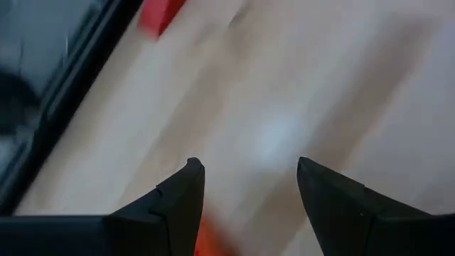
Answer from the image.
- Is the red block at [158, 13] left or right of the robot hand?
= left
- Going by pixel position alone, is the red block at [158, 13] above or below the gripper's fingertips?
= above
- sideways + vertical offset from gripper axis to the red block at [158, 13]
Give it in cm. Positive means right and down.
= (-7.3, -8.3)
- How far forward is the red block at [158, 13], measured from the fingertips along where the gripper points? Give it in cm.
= 12.8
